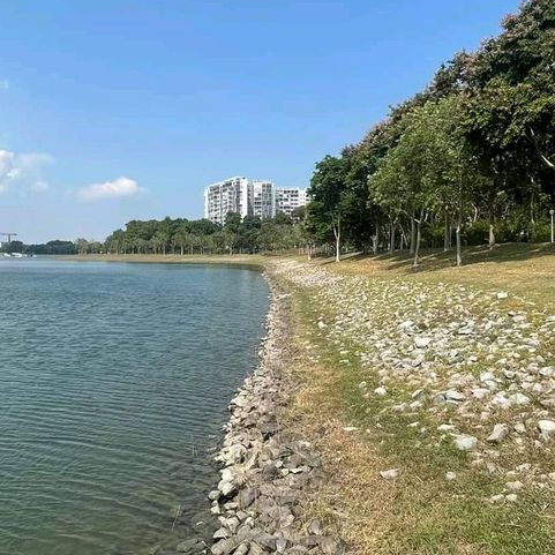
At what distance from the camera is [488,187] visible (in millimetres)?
43121

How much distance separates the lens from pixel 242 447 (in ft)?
37.5

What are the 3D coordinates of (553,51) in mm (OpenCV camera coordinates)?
(17330, -14206, 31946)

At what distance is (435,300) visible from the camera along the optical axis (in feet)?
74.2

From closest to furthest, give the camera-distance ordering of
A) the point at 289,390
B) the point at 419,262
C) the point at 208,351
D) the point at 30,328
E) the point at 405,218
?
the point at 289,390
the point at 208,351
the point at 30,328
the point at 419,262
the point at 405,218

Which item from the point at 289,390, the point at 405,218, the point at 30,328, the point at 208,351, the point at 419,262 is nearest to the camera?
the point at 289,390

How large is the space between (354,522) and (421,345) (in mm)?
9017

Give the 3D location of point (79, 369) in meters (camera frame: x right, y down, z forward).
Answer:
(-7.52, 3.52, 20.60)

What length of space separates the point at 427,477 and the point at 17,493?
25.0 ft

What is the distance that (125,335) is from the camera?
2921 cm

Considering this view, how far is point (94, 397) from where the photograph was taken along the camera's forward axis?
1678 centimetres

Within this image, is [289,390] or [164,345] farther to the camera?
[164,345]

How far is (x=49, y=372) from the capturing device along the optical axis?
20280mm

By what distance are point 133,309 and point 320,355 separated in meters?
26.8

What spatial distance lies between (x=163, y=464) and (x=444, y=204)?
3274 centimetres

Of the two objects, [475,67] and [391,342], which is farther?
[475,67]

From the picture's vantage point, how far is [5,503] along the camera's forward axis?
391 inches

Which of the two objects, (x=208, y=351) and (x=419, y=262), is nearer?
(x=208, y=351)

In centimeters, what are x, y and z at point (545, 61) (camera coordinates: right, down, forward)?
(1706, -1375, 3243)

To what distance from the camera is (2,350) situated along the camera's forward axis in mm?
24898

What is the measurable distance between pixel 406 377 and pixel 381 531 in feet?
21.2

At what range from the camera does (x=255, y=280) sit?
250 feet

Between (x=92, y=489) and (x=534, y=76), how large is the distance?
34.5m
